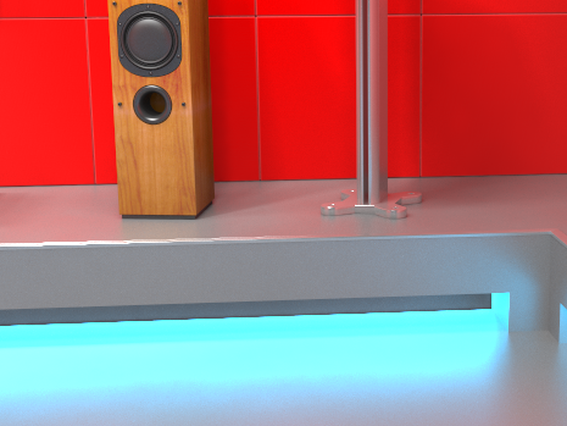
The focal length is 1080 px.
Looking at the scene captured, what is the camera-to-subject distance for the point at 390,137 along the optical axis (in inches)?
131

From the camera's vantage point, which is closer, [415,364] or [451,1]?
[415,364]

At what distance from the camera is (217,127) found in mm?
3312

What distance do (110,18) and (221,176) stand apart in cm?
75

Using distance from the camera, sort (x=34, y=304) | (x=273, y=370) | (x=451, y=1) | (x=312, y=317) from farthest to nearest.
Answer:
(x=451, y=1)
(x=312, y=317)
(x=34, y=304)
(x=273, y=370)

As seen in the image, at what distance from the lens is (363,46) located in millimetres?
2780

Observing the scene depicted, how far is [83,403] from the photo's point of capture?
2266mm

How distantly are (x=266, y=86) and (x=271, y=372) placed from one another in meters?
1.15

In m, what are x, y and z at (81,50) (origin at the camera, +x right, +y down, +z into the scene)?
(-0.60, -0.48, 3.25)

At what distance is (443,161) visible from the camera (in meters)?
3.35

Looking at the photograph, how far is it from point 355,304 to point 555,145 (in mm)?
960

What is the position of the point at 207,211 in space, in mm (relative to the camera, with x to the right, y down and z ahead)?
(-201, -3, 2911)

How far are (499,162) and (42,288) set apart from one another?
150 centimetres

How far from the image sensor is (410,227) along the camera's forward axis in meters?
2.67

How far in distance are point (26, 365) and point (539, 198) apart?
1446 millimetres

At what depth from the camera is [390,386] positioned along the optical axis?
2305 millimetres

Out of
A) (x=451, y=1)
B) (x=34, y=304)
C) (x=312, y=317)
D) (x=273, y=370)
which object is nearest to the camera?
(x=273, y=370)

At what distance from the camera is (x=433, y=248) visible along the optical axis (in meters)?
2.59

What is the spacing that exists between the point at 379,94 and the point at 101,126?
3.07ft

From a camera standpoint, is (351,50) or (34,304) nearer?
(34,304)

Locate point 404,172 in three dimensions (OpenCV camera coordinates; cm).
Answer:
(38, -13, 336)

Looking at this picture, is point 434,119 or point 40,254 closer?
point 40,254

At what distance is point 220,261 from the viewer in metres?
2.58
